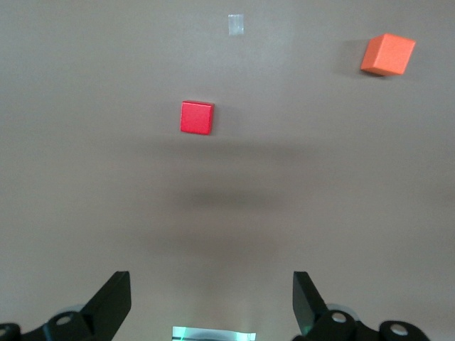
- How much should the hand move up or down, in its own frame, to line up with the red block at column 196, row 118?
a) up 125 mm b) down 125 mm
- a)
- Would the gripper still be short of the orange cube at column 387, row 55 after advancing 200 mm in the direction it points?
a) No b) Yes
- b)
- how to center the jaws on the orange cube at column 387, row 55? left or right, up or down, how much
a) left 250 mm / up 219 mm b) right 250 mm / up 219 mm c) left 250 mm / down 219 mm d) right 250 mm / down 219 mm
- b)
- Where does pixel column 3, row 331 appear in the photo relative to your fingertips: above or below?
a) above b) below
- b)
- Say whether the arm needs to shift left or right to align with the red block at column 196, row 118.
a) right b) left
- b)
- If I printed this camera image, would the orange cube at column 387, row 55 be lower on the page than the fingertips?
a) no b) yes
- a)
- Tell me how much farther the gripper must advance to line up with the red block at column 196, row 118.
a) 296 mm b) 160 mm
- a)
